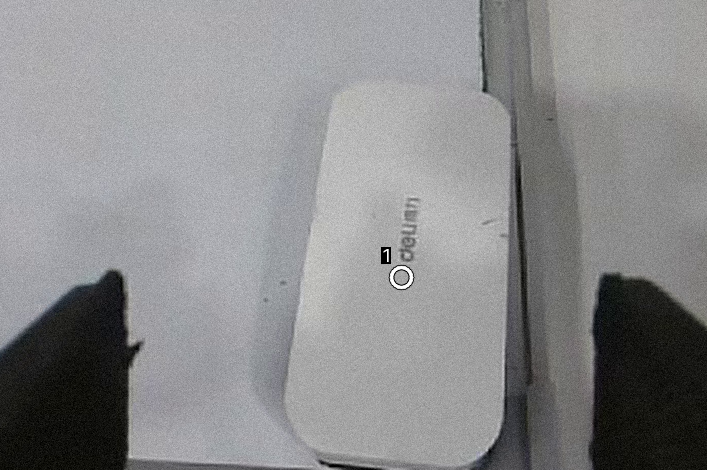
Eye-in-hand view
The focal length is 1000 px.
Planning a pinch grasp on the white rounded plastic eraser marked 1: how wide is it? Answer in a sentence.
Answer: The physical width of the white rounded plastic eraser marked 1 comes out to 60 mm.
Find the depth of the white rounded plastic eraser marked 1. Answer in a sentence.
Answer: The white rounded plastic eraser marked 1 is at a depth of 297 mm.
